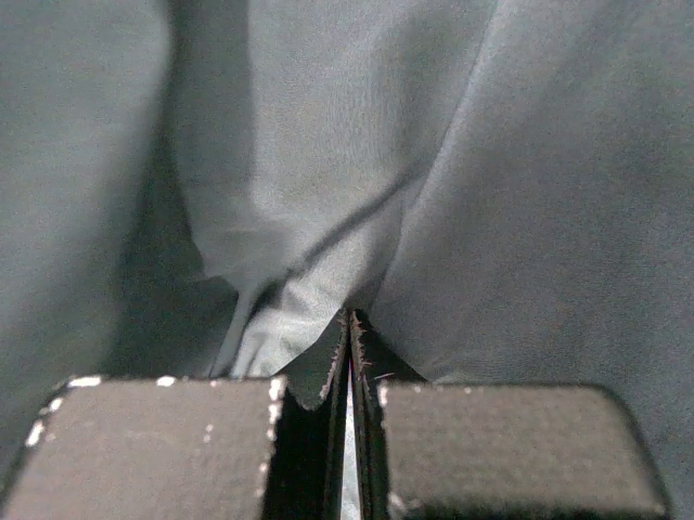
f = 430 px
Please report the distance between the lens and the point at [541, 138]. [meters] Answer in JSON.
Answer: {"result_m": 0.111}
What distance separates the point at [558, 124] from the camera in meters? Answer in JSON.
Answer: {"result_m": 0.108}
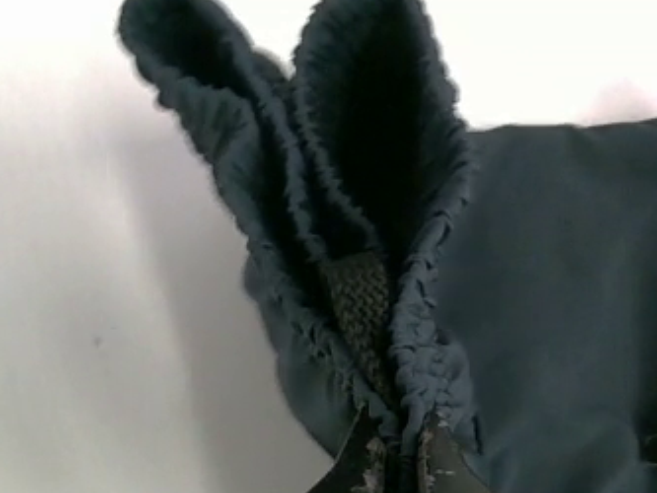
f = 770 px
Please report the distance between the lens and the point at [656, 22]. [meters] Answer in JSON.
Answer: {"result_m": 0.383}
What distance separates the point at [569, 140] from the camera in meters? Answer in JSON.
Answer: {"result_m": 0.338}
